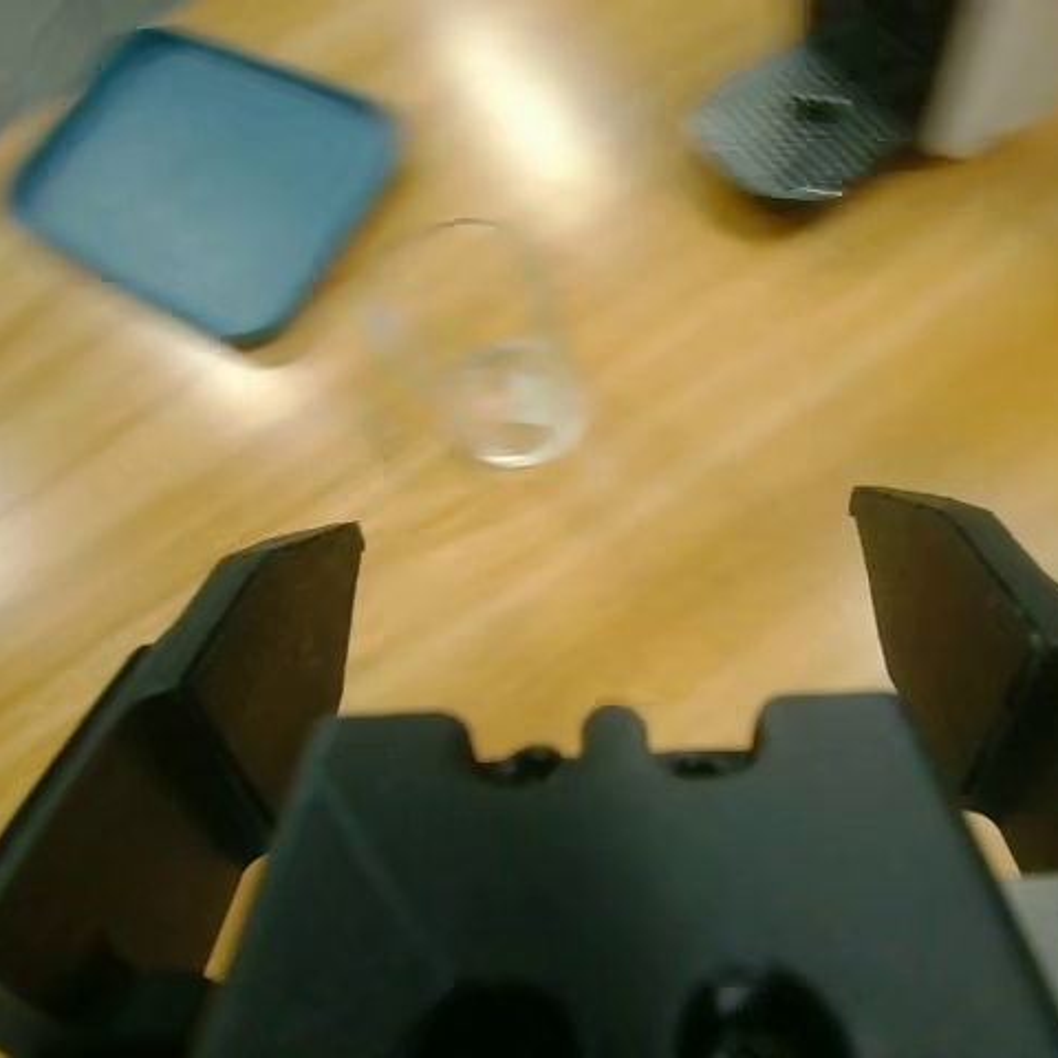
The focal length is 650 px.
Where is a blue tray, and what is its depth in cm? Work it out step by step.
Position in the image: (210, 175)
Opposite edges: (128, 290), (276, 68)
Span in the image = √((276 - 128)² + (290 - 68)²) = 267 px
Physical span ≈ 16.4 cm
Depth = focal length × physical span / span in the image = 650 × 16.4 / 267 = 39.9 cm
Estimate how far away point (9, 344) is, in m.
0.376
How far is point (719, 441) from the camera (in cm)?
30.8
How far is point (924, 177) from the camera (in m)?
0.328
